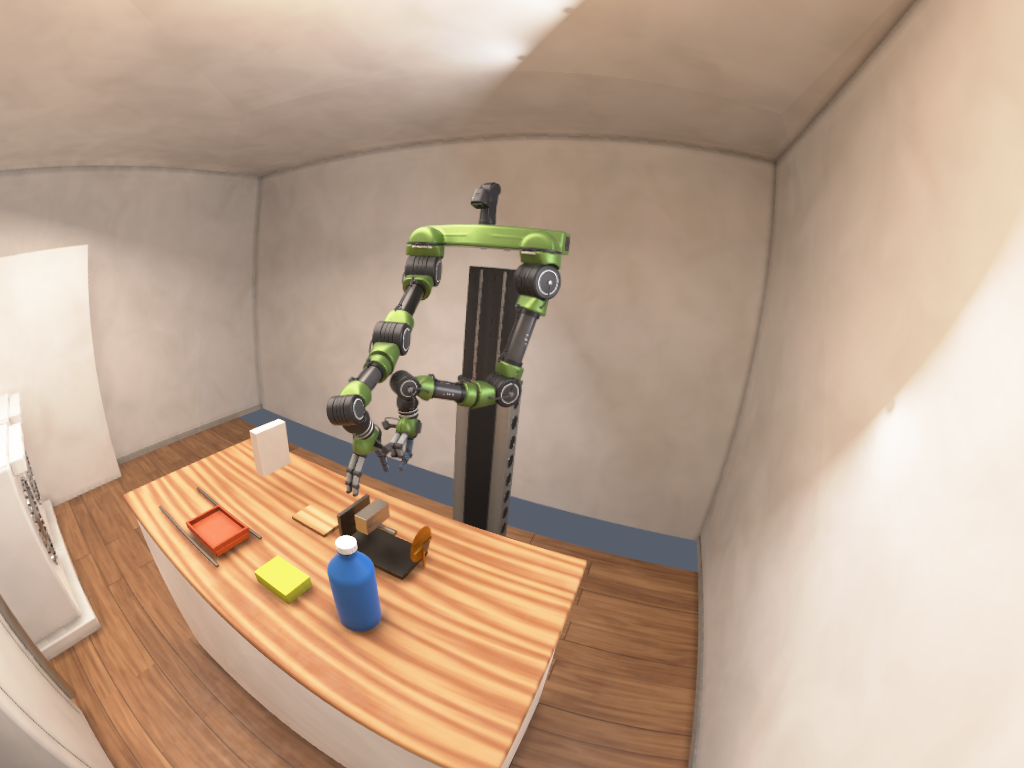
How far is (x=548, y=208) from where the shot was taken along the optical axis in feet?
7.476

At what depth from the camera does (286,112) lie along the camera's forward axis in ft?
5.366

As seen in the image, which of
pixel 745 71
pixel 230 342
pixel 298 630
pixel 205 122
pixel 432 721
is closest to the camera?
pixel 432 721

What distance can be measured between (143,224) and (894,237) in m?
4.402

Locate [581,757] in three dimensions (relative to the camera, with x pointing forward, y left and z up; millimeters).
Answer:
(1028, -265, -1422)

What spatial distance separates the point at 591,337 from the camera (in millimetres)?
2386

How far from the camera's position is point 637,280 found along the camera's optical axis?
2200mm

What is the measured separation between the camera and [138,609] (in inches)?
45.90

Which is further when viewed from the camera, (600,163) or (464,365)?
(600,163)

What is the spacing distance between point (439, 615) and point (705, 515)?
7.091 feet

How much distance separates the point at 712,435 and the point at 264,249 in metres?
4.191

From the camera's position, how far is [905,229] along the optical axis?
0.576 meters

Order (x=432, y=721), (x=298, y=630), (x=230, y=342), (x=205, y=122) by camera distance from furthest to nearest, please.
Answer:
(x=230, y=342) → (x=205, y=122) → (x=298, y=630) → (x=432, y=721)

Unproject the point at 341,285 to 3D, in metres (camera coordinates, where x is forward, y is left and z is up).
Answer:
(3.001, 1.399, 0.808)

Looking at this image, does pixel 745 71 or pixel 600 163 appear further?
pixel 600 163

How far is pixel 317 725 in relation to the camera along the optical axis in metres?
0.736

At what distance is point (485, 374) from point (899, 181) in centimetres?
156.7

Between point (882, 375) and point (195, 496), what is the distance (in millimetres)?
2100

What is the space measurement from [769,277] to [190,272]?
14.657ft

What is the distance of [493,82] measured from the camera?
1.445 m

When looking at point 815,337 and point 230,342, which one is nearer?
point 815,337

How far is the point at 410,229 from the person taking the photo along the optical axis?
104.40 inches

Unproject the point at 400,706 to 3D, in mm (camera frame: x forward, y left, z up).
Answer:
(572, 215, -623)
